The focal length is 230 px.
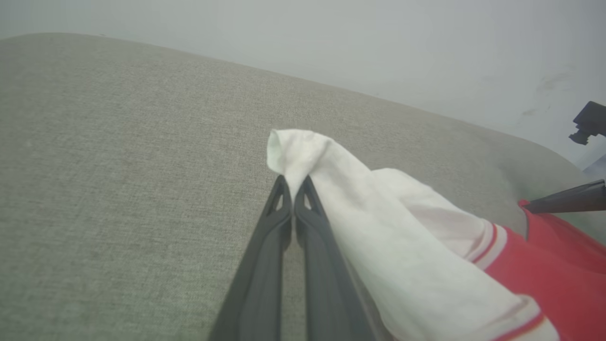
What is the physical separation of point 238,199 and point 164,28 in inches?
19.49

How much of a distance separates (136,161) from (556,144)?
3.775 ft

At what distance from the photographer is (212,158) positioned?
18.7 cm

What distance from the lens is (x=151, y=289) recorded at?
11.7cm

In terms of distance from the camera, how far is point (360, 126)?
0.949ft

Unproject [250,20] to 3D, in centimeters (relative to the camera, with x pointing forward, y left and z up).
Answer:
(47.3, 10.3, 29.3)

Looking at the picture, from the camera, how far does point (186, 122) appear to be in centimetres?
21.0

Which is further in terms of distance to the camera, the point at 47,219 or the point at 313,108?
the point at 313,108

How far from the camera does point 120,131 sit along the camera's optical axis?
0.601 feet

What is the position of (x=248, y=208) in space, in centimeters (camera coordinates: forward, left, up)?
(16.3, 3.7, -3.2)

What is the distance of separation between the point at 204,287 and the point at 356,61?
21.50 inches

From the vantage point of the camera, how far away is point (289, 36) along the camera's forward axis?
0.497 meters

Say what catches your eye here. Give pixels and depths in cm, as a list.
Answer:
- pale wall (379, 48): 52.2 cm

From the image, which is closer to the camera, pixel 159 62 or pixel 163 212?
pixel 163 212

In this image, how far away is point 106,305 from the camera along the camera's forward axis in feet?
0.354

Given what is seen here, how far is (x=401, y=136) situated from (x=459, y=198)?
0.100m

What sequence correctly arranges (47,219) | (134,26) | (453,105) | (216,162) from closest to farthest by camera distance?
(47,219), (216,162), (134,26), (453,105)

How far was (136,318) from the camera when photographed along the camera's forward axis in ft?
0.355
